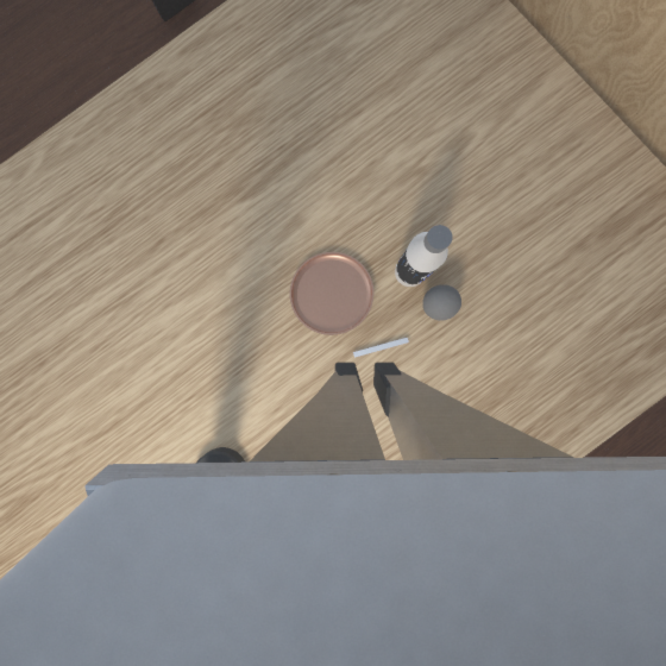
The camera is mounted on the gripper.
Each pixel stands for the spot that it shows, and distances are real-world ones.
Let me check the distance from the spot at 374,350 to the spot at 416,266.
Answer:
14.8 centimeters
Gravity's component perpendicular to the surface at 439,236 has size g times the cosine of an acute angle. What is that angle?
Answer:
0°
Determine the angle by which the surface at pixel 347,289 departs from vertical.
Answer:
90°
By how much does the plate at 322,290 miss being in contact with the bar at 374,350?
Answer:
3.6 centimeters
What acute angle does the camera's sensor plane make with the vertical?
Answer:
85°
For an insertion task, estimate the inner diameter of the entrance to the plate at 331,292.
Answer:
13.7 centimeters
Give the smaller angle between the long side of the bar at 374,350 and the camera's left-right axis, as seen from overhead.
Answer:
16°
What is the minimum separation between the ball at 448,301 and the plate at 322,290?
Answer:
7.9 centimeters
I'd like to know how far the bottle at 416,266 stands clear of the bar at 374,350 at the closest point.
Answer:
8.8 centimeters
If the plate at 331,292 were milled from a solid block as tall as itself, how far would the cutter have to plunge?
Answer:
0.8 centimeters
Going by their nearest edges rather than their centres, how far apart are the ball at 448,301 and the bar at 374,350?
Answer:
4.8 centimeters
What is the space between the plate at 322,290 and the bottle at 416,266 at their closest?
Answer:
4.3 centimeters
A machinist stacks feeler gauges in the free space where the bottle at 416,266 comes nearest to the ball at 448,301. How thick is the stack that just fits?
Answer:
1.8 centimeters
